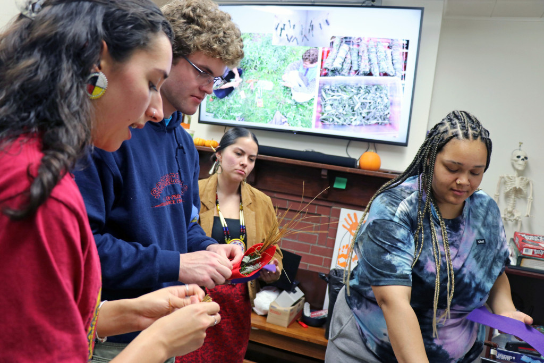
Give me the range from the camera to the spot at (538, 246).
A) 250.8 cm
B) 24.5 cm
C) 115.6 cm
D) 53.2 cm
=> A)
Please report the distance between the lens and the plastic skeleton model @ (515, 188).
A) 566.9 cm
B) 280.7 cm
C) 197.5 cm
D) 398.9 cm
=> B)
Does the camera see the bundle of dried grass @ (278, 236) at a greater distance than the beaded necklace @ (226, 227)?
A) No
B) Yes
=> A)
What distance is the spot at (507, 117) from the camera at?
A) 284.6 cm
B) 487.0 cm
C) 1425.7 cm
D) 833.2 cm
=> A)
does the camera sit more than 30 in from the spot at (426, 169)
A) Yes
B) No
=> A)
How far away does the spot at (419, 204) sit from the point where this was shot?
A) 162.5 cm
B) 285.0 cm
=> A)
